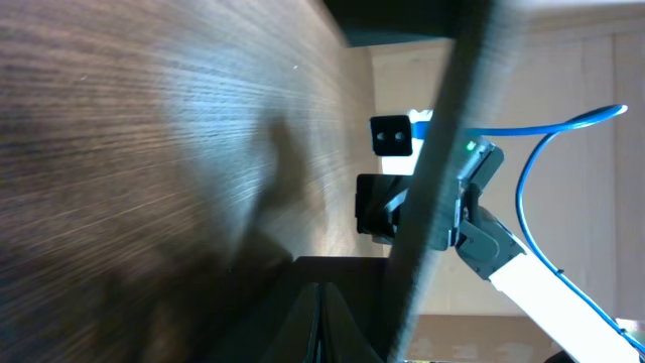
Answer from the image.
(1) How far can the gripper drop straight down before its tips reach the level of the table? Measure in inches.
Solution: Roughly 3.2 inches.
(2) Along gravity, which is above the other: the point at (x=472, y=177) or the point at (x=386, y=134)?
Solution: The point at (x=472, y=177).
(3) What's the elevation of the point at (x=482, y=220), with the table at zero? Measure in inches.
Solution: Roughly 6.9 inches.
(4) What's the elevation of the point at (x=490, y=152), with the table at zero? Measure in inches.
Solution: Roughly 7.3 inches.
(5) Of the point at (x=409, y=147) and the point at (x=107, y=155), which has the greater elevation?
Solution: The point at (x=409, y=147).
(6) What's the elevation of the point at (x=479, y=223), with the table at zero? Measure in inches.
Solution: Roughly 6.8 inches.
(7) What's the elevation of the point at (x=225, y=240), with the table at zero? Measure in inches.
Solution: Roughly 0.0 inches.
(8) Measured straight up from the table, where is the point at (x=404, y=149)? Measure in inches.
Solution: Roughly 3.9 inches.
